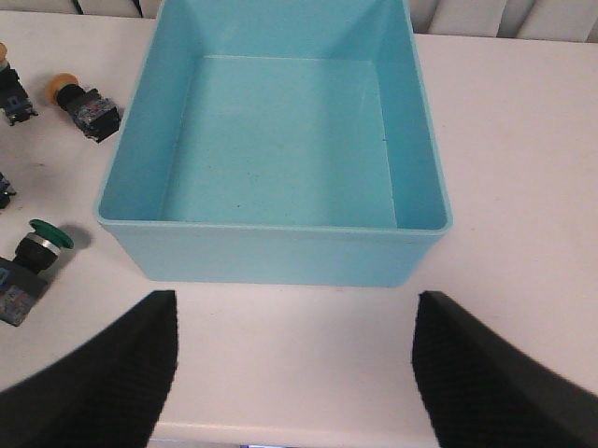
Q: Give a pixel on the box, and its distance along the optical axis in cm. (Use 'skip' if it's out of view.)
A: [271, 247], 32.1 cm
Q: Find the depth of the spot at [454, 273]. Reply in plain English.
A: Looks like 39.9 cm.
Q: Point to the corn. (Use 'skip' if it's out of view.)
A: skip
